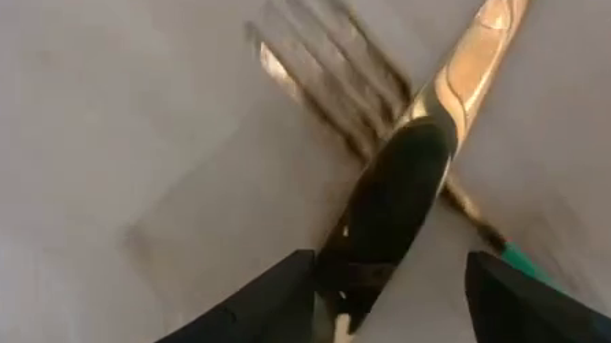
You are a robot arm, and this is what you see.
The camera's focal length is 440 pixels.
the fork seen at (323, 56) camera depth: 0.11m
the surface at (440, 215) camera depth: 0.11m
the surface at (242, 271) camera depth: 0.11m
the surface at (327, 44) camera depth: 0.11m
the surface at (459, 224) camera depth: 0.11m
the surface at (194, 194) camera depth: 0.11m
